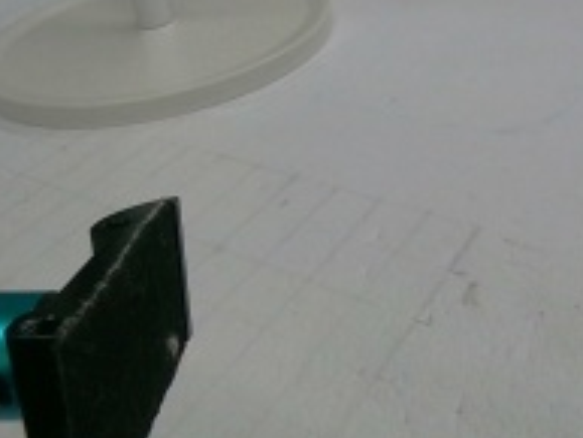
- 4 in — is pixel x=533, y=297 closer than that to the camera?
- nope
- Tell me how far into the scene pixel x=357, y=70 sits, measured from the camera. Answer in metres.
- ~0.331 m
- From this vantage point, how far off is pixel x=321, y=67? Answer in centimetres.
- ~34.2 cm
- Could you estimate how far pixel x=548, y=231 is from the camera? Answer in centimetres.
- ~21.4 cm
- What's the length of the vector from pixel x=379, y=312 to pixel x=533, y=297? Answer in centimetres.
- ~4.6 cm
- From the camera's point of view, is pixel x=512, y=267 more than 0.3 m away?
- nope
